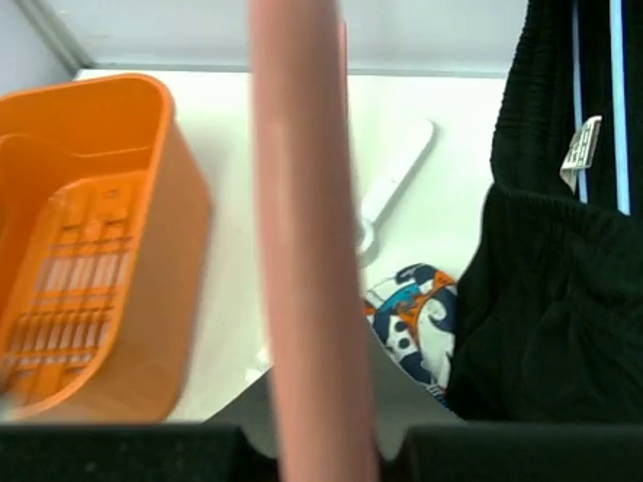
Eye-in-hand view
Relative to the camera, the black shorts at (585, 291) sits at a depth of 206 millimetres.
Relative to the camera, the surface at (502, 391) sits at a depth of 446 millimetres.
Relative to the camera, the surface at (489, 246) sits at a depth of 531 millimetres.
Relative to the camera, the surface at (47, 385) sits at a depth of 626 millimetres.
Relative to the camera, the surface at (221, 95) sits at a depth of 849 millimetres.
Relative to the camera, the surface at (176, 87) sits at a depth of 881 millimetres.
